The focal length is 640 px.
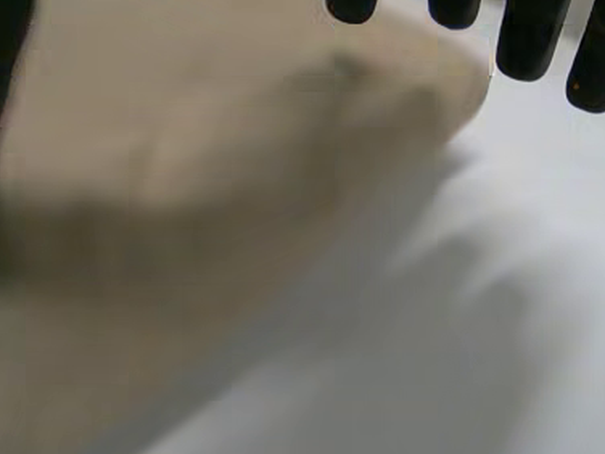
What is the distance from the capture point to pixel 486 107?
369 mm

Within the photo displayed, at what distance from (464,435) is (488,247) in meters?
0.091

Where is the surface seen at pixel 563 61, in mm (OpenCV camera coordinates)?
(206, -130, 495)

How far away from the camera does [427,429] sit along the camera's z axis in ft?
0.608

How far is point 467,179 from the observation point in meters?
0.291

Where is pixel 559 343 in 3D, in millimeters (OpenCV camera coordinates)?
(92, 42, 221)

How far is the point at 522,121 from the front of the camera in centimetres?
36.0

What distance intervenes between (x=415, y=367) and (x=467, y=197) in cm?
10.3

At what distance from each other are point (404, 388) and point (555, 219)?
0.410ft

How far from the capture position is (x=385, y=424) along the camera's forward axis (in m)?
0.184

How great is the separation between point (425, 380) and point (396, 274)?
48 millimetres

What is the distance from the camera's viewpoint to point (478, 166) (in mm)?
302

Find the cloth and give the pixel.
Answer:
[172,144]

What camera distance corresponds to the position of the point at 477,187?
0.941ft

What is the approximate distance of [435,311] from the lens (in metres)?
0.224

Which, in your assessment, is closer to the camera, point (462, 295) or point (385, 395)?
point (385, 395)
